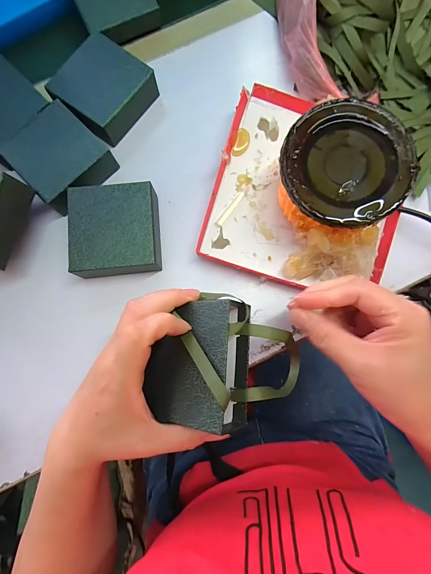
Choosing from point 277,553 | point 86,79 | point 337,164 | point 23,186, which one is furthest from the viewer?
point 86,79

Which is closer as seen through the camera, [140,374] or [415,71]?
[140,374]

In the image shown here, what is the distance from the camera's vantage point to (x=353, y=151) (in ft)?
0.855

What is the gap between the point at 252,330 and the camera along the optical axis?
9.22 inches

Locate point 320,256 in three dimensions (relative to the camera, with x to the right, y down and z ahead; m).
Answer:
(0.104, -0.031, 0.284)

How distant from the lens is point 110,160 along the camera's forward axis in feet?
1.075

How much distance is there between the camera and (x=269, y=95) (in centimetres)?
32.5

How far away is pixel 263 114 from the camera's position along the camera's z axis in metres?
0.331

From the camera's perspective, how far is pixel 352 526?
0.203 meters

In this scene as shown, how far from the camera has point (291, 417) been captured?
1.399ft

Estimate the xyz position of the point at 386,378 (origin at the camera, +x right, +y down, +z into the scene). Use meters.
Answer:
(0.116, 0.062, 0.194)

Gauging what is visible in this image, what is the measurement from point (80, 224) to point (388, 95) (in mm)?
388

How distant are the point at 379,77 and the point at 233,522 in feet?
1.565

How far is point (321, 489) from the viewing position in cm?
23.9

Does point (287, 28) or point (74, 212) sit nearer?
point (74, 212)

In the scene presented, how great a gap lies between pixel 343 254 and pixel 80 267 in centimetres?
26.2

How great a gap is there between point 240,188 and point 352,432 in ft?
1.188

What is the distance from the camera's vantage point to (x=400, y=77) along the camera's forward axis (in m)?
0.345

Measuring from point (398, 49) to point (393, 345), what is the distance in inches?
14.51

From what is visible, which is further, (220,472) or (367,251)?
(220,472)

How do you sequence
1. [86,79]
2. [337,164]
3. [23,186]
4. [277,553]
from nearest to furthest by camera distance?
[277,553] → [337,164] → [23,186] → [86,79]

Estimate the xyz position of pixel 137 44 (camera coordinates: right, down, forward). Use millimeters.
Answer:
(-101, -314, 370)

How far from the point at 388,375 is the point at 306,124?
0.719 ft
